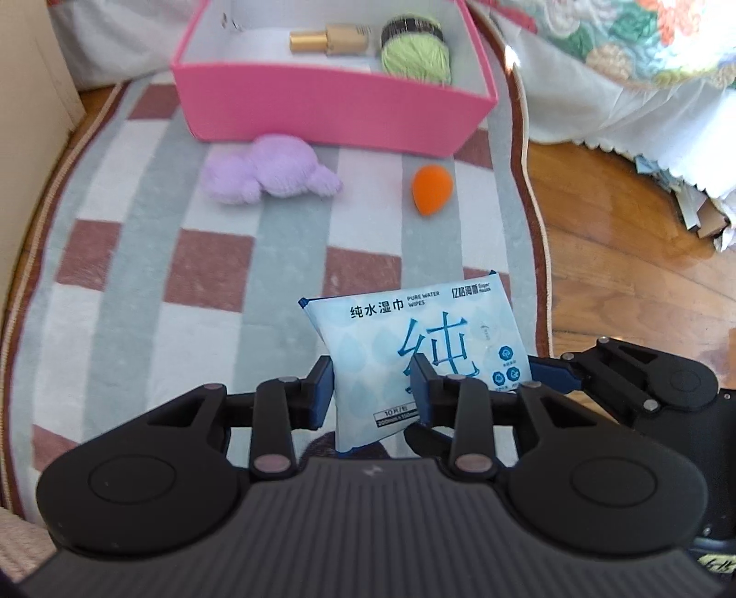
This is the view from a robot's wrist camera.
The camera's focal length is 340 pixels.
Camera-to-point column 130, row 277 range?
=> around 24.7 cm
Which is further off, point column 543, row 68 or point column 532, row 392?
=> point column 543, row 68
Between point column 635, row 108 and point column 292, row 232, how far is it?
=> around 50.2 cm
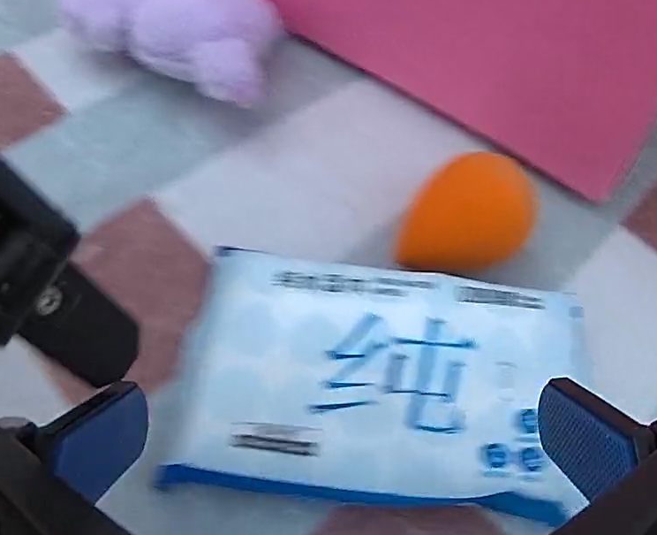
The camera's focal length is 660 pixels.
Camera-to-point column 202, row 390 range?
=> around 18.5 cm
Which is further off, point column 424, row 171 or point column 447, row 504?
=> point column 424, row 171
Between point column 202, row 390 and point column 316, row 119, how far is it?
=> around 14.1 cm
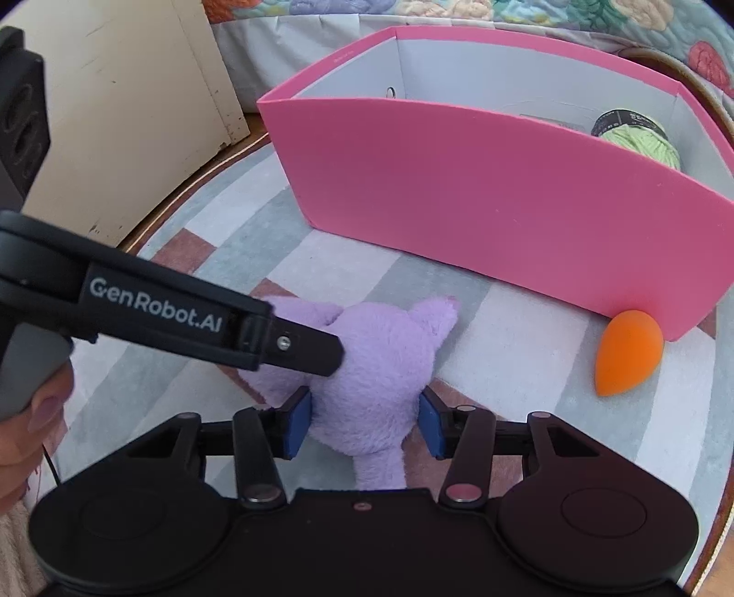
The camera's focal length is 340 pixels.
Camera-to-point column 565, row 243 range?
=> around 14.9 cm
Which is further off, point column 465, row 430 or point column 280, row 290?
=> point column 280, row 290
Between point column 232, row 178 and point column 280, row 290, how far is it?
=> around 17.5 cm
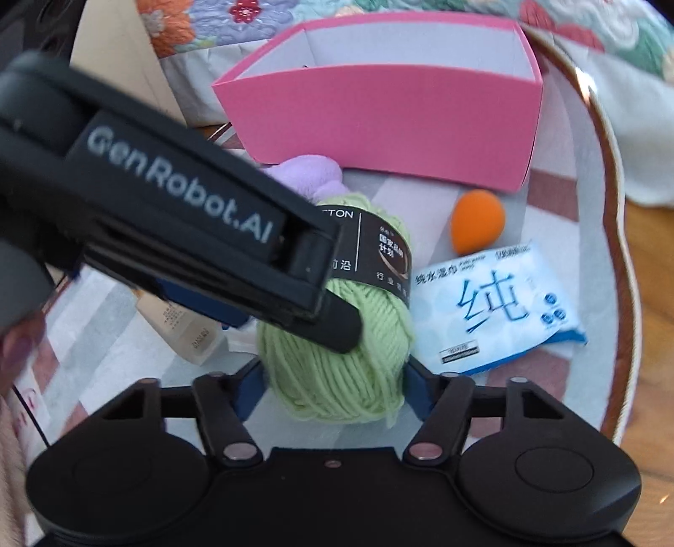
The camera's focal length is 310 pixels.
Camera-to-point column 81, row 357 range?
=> around 21.8 cm
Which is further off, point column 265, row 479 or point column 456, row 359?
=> point column 456, row 359
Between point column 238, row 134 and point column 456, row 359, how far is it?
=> around 29.3 cm
